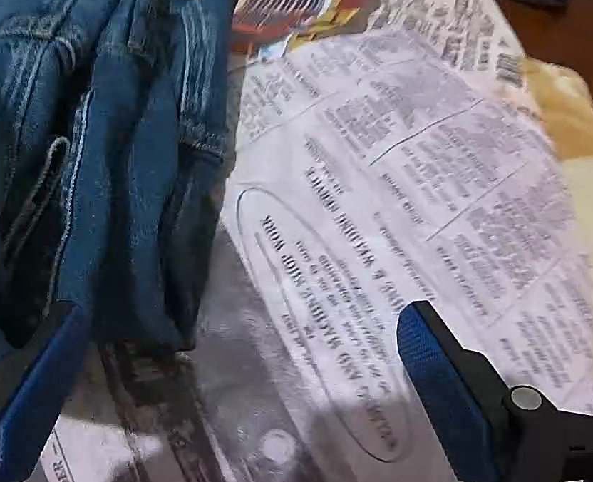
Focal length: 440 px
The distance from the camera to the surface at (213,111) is 194 millimetres.
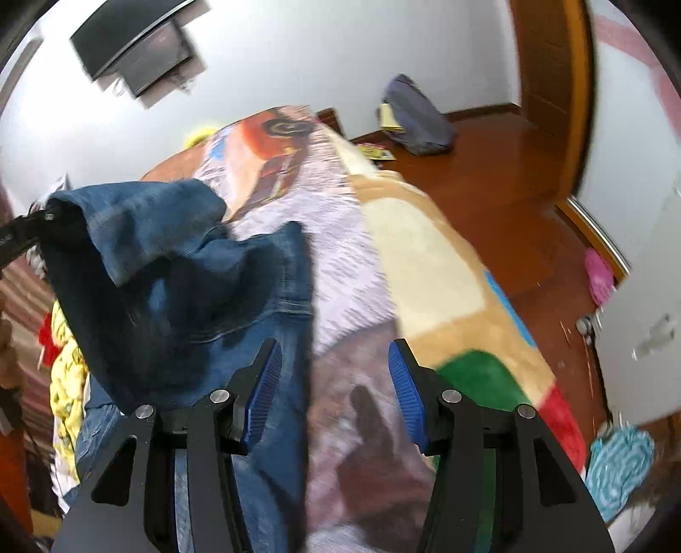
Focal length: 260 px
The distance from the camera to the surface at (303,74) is 1071 millimetres.
